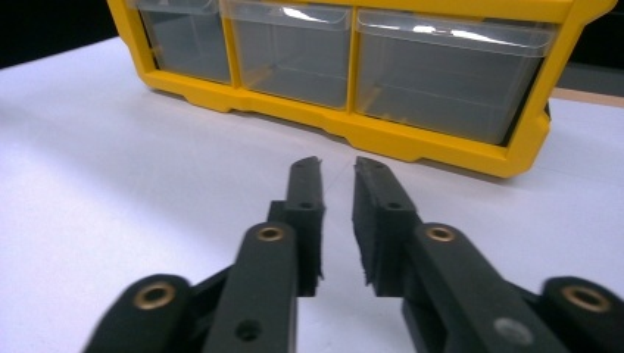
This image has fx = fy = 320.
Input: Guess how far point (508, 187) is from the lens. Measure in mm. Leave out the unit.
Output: 236
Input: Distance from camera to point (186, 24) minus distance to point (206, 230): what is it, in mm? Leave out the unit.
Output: 99
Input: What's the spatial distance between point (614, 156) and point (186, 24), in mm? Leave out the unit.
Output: 396
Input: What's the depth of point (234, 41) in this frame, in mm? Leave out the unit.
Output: 289
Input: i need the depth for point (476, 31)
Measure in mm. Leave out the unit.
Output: 190
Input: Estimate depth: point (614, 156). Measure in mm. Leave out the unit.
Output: 263
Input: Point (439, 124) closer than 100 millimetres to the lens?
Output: No
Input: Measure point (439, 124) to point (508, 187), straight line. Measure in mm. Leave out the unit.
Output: 69
